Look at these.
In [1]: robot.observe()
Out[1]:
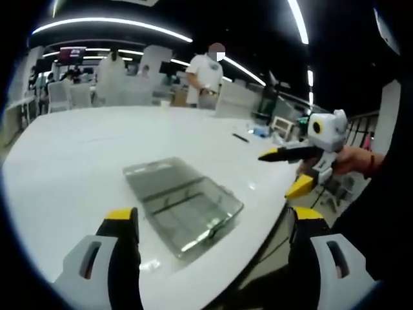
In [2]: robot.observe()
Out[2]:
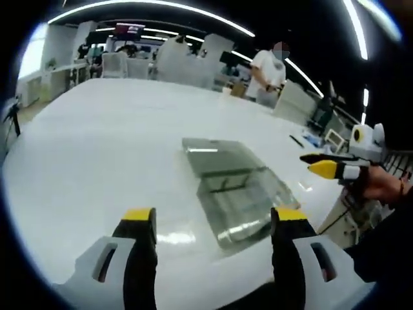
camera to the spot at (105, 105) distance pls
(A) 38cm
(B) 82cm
(A)
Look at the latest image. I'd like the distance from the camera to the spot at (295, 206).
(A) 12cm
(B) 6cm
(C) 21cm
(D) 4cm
(C)
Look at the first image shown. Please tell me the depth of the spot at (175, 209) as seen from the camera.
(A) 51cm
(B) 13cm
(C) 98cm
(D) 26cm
(D)
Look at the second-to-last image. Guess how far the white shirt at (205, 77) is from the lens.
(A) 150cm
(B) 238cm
(A)
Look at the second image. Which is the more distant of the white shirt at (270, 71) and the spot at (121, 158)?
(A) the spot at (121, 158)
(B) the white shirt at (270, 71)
(B)
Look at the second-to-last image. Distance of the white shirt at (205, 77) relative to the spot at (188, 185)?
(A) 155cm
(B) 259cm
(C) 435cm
(A)
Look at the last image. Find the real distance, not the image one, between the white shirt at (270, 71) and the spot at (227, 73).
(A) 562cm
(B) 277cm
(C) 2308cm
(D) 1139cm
(B)
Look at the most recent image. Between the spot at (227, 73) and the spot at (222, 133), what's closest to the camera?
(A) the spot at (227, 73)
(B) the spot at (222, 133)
(B)
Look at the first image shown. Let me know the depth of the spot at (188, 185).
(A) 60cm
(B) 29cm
(B)
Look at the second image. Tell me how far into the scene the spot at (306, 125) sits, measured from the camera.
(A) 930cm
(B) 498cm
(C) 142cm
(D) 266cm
(C)
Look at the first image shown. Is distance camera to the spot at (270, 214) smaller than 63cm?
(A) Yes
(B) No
(A)
